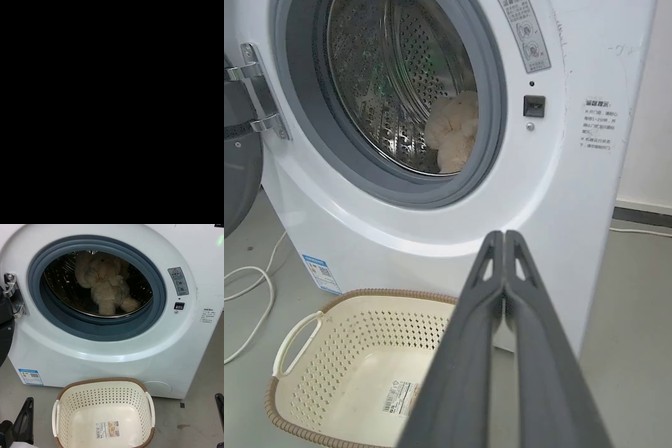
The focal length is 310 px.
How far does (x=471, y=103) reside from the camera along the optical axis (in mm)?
635

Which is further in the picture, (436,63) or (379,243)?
(436,63)

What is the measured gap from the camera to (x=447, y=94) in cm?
74.6

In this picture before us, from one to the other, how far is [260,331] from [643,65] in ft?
2.841

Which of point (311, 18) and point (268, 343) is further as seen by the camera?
point (268, 343)

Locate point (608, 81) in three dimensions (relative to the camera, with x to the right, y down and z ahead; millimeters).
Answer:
(138, -125, 249)

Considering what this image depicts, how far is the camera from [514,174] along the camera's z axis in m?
0.369

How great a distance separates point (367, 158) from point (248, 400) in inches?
19.95

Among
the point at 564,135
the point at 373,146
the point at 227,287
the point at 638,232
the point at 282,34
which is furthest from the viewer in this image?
the point at 227,287

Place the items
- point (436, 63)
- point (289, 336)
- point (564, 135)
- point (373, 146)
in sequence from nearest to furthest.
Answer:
point (564, 135) → point (289, 336) → point (373, 146) → point (436, 63)

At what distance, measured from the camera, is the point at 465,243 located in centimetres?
47.5

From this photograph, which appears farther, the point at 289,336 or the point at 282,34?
the point at 289,336

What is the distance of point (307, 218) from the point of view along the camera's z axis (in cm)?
61.6

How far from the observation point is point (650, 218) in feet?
2.675

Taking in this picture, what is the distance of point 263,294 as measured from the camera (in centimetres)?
85.2

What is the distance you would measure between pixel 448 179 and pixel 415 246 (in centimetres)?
12.6

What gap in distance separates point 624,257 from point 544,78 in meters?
0.639

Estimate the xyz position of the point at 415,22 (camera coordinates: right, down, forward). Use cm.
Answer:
(-7.0, -44.0, 68.2)

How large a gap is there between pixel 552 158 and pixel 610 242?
0.605 meters

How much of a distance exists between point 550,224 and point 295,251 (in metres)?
0.844

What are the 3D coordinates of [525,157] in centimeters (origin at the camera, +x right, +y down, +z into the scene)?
(8.9, -7.8, 35.0)

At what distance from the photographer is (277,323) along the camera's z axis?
0.768 meters

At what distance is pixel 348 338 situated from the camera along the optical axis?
613 mm
